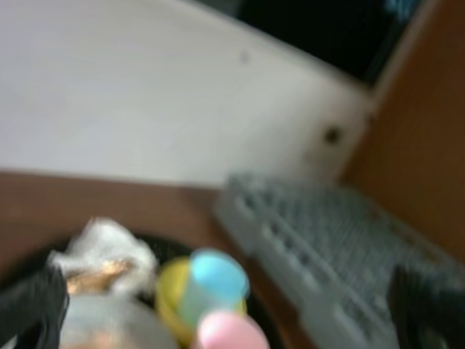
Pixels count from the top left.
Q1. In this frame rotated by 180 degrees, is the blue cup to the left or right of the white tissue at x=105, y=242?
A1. left

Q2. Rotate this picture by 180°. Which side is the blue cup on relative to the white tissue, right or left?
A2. left

